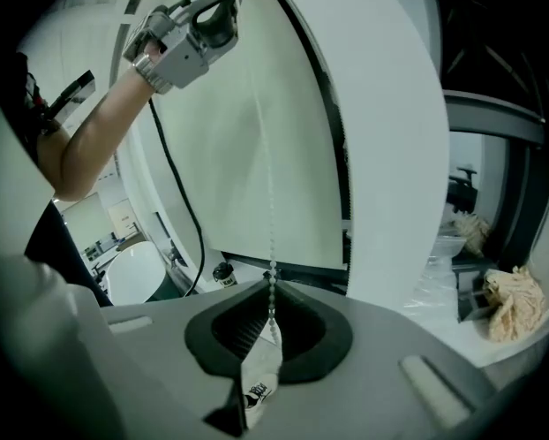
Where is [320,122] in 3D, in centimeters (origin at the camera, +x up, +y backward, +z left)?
(20.7, -23.5, -9.8)

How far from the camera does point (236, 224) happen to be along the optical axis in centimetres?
50.5

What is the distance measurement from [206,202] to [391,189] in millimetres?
587

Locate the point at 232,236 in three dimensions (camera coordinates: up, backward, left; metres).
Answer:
(-0.070, -0.555, 0.180)

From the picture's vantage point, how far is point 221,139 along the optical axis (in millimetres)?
345

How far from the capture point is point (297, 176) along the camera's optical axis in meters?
0.32

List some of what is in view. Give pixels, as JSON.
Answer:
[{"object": "white tag", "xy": [260, 375]}]

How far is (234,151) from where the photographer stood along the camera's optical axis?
348mm

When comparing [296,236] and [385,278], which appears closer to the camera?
[385,278]

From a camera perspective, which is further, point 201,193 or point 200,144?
point 201,193

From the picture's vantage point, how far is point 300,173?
0.31m

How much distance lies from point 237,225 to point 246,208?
0.337 ft

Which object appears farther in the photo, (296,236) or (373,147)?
(296,236)

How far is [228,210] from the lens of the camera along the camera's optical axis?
48.2 cm

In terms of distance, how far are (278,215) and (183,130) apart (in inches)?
19.96

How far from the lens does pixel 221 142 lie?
353 millimetres

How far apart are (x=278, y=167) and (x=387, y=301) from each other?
34.6cm

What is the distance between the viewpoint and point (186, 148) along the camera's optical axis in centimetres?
44.3
